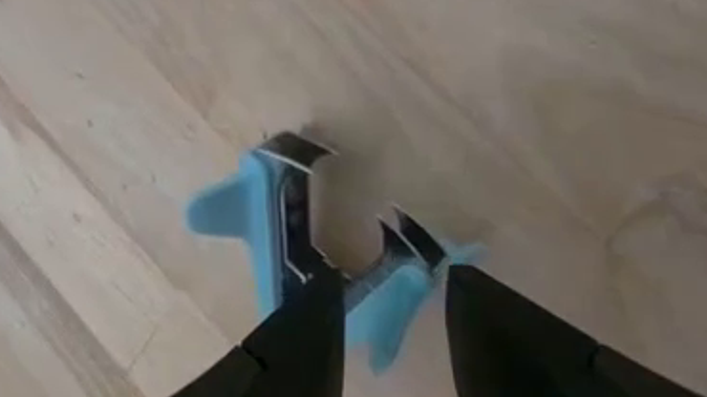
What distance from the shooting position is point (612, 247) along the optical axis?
11.7 centimetres

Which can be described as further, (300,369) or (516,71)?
(516,71)

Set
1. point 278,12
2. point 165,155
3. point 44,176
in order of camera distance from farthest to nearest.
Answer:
point 44,176 > point 165,155 > point 278,12

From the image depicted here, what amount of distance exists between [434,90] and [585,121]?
0.097 ft

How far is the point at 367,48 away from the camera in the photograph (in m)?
0.130

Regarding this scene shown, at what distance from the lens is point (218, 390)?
0.208ft

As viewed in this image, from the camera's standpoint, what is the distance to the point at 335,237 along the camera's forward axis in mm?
148

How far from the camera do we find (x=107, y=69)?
170 millimetres

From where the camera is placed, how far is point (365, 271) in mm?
141

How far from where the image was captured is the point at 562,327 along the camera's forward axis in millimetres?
81

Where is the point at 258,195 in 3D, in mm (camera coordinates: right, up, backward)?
(-21, 1, -136)

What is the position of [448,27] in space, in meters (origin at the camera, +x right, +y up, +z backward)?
(0.018, 0.033, -0.121)

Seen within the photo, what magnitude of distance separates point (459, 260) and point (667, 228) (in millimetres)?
40

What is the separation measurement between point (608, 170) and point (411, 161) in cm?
3.9

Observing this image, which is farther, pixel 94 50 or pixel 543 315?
pixel 94 50

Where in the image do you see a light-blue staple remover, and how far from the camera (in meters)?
(295, 210), 0.137 meters

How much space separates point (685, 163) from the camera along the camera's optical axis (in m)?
0.107

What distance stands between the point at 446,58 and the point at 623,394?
7.7 cm
